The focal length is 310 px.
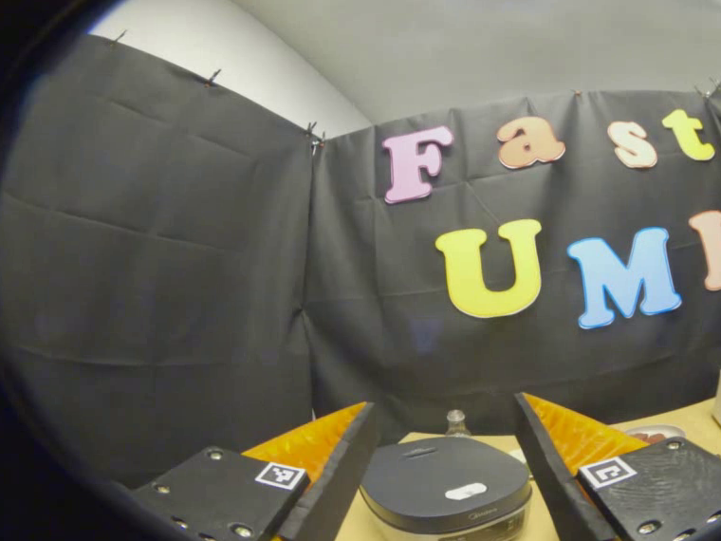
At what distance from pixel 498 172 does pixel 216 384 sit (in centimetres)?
121.3

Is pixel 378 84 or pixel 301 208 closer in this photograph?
pixel 301 208

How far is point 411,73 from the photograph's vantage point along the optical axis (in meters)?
2.263

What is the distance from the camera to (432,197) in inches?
40.16

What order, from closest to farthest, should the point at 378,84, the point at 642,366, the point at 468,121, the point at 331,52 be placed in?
the point at 642,366, the point at 468,121, the point at 331,52, the point at 378,84

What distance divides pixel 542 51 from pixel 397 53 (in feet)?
4.117

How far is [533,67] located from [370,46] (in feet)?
4.741

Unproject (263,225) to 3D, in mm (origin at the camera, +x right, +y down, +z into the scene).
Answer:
(-378, -183, 1107)

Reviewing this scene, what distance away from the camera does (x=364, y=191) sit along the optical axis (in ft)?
3.857

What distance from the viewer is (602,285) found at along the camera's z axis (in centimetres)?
66.5

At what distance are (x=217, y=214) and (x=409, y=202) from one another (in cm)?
68.8

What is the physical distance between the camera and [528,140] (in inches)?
34.63

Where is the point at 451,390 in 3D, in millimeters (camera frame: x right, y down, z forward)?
(257, 430, 847)

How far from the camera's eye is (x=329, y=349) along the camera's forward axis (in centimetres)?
107.3

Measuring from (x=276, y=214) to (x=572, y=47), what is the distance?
8.435 ft

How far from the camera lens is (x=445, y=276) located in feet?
3.027

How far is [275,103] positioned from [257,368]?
73.65 inches

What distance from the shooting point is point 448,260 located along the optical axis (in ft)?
3.036

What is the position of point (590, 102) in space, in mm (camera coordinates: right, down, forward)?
(873, -782, 775)

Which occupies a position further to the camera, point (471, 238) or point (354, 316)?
point (354, 316)

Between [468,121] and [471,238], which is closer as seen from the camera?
[471,238]

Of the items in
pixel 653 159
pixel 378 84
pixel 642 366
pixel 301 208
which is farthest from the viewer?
pixel 378 84

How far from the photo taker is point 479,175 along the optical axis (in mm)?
951
